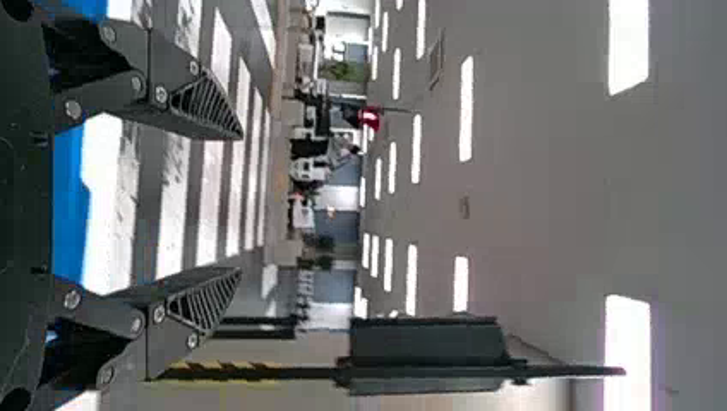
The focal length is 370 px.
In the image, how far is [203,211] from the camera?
3.050 meters

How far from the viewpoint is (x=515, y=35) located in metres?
3.325

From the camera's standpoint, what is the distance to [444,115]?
5.145 metres

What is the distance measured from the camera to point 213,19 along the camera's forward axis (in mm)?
3070

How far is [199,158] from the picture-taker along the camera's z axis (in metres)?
2.900

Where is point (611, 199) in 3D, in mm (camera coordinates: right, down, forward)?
(1434, -23, 2139)

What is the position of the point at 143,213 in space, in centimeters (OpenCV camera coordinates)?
(-122.0, 5.4, 203.6)

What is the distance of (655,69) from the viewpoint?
1883mm

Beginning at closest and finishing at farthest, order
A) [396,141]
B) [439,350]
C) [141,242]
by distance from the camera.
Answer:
[439,350]
[141,242]
[396,141]

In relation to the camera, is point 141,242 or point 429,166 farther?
point 429,166

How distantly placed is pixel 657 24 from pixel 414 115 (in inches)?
194.85

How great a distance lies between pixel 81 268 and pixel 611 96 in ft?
8.592

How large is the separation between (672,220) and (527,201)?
128.1 centimetres

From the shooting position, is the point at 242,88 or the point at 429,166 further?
the point at 429,166

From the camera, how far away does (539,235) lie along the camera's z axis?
2.823m

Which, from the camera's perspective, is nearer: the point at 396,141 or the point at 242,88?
the point at 242,88

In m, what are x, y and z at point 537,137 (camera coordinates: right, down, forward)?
(1.369, -0.520, 2.922)

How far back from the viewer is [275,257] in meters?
6.514

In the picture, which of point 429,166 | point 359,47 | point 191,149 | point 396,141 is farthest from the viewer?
point 359,47

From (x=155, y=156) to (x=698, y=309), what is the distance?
9.327 ft

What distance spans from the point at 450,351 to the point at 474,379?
14.3 centimetres

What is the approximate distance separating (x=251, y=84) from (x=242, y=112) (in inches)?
24.63

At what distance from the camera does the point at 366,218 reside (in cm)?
1186.6
